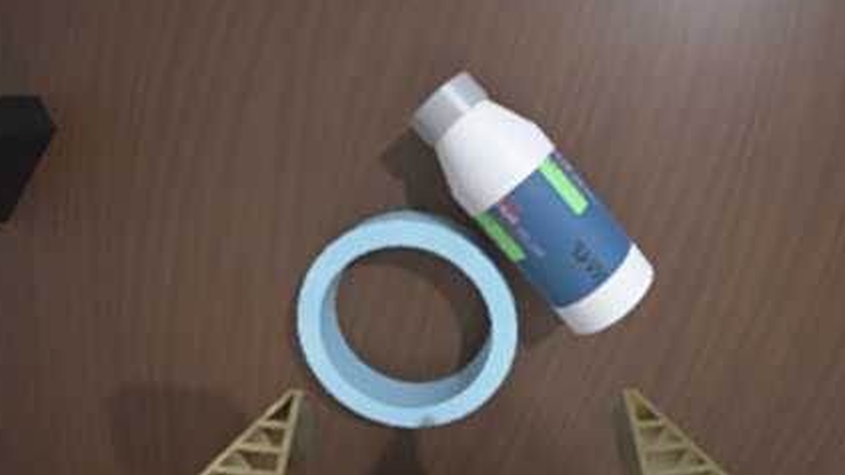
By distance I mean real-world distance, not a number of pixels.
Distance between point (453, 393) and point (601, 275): 0.088 m
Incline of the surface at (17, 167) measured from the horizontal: 90°
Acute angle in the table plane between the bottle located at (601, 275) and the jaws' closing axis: 48°
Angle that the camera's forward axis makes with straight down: 14°
